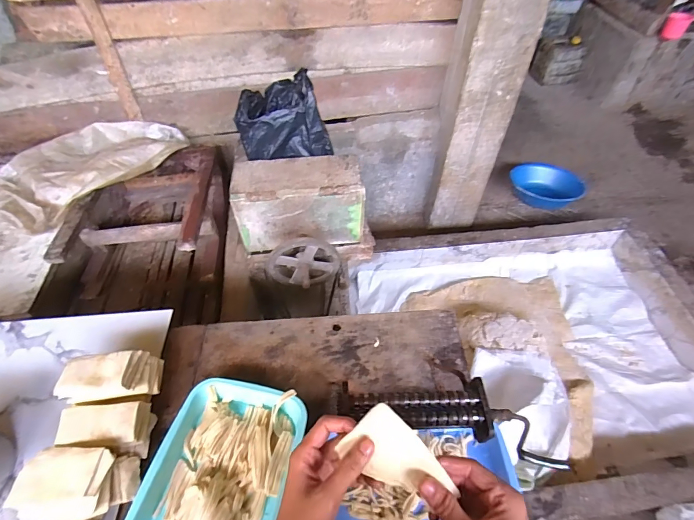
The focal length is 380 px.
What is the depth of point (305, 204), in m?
1.028
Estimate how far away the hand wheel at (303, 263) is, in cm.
105.8
